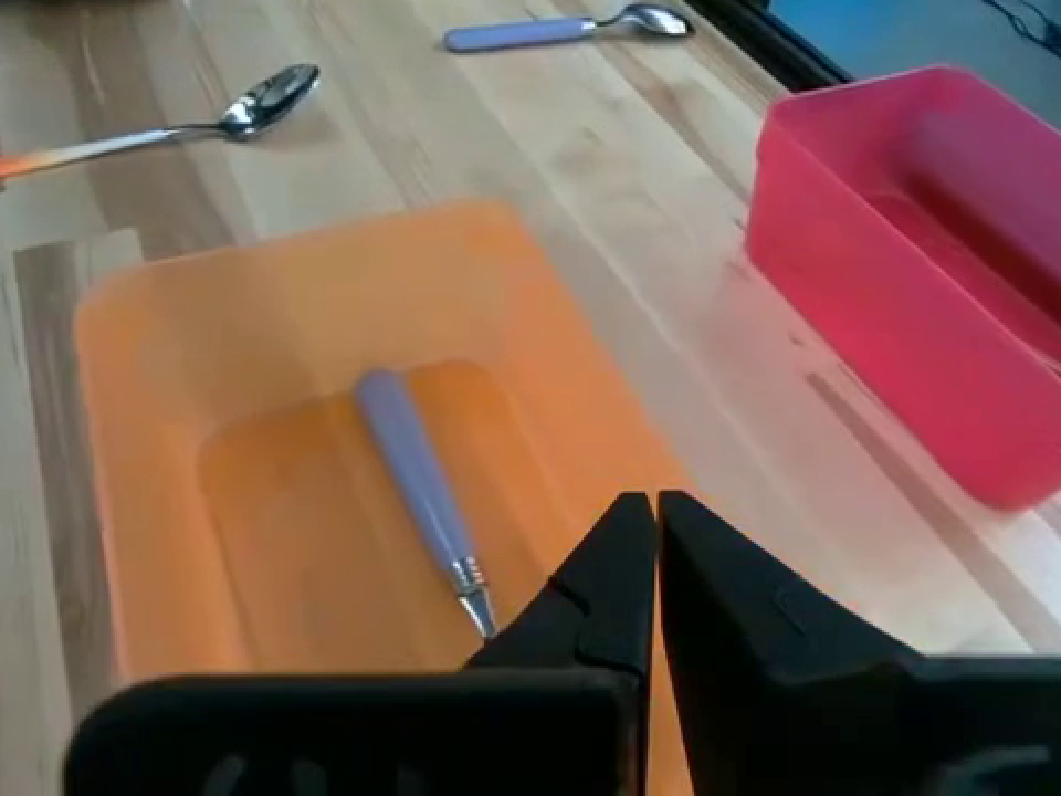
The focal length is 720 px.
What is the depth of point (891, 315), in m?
0.268
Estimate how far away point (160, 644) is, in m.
0.163
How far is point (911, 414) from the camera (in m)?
0.281
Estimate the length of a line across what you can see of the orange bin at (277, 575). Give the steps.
Physical size ≈ 13.2 cm
Opposite edges: (99, 501), (634, 404)
Apparent size = √((634 − 99)² + (501 − 404)²) = 544 px
